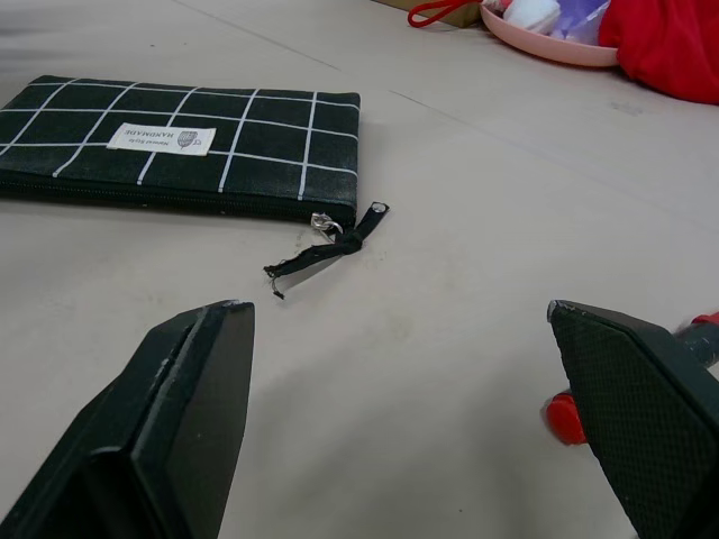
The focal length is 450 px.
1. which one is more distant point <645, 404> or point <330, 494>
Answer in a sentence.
Ranking point <645, 404> and point <330, 494> by depth, the farther comes out as point <330, 494>.
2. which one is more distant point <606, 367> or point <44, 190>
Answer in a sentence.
Ranking point <606, 367> and point <44, 190> by depth, the farther comes out as point <44, 190>.
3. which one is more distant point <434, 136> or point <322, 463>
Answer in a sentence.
Ranking point <434, 136> and point <322, 463> by depth, the farther comes out as point <434, 136>.
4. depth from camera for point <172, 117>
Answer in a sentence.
Seen from the camera, point <172, 117> lies at a depth of 9.5in.
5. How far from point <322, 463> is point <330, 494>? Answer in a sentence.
The Euclidean distance from point <330, 494> to point <322, 463> measures 0.4in.
